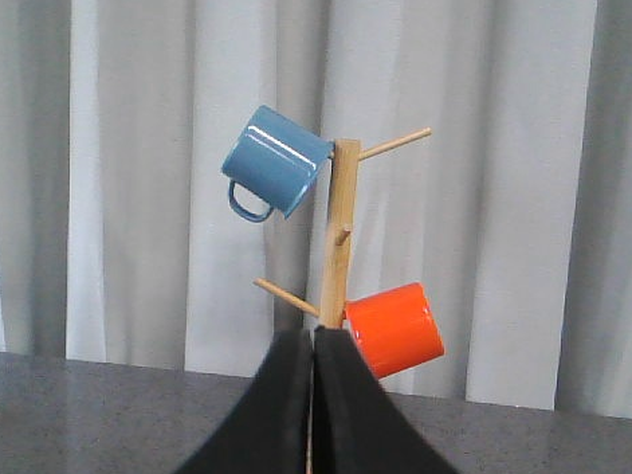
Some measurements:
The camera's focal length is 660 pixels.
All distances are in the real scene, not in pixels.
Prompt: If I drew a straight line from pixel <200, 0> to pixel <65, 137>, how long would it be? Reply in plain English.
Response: The distance separating pixel <200, 0> and pixel <65, 137> is roughly 21.5cm.

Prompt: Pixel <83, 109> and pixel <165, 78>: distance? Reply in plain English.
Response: The straight-line distance between pixel <83, 109> and pixel <165, 78> is 9.0cm.

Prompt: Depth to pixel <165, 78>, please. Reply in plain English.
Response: Pixel <165, 78> lies at roughly 69.9cm from the camera.

